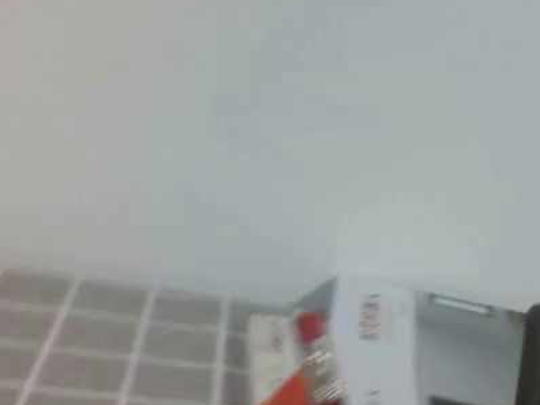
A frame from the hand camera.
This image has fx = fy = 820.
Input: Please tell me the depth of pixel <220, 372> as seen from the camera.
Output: 19.0 inches from the camera.
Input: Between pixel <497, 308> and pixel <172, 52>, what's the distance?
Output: My estimate is 10.9 inches.
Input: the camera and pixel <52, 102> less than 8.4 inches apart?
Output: Nope.
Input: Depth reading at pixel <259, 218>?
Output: Somewhere near 21.6 inches.
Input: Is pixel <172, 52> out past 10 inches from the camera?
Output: Yep.
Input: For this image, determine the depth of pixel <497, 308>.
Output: Estimated at 22.1 inches.
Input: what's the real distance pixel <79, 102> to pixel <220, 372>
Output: About 7.4 inches, straight-line.
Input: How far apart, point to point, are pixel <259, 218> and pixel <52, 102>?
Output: Roughly 5.9 inches.
